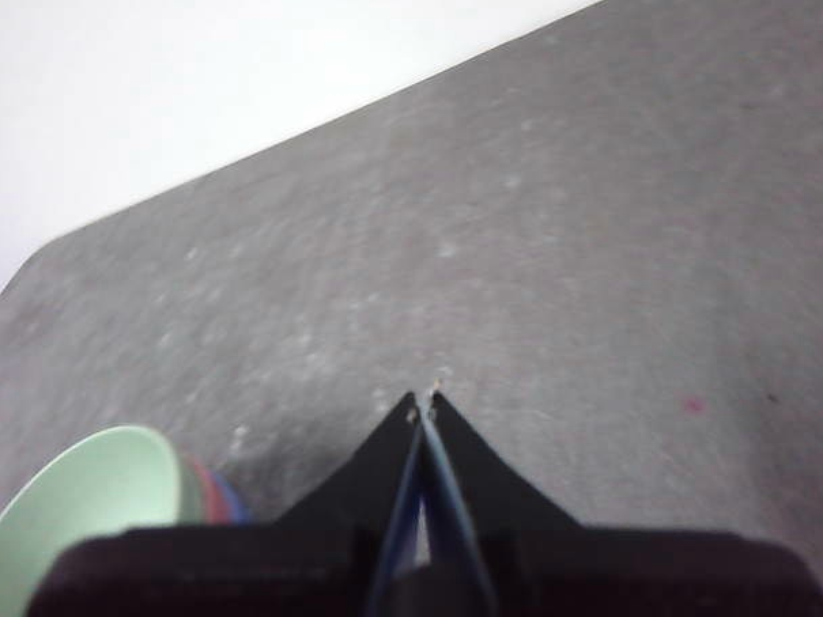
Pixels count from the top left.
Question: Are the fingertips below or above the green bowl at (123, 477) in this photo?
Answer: above

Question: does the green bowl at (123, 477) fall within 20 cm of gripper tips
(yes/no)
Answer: no

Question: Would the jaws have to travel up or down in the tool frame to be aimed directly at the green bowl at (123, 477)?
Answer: down

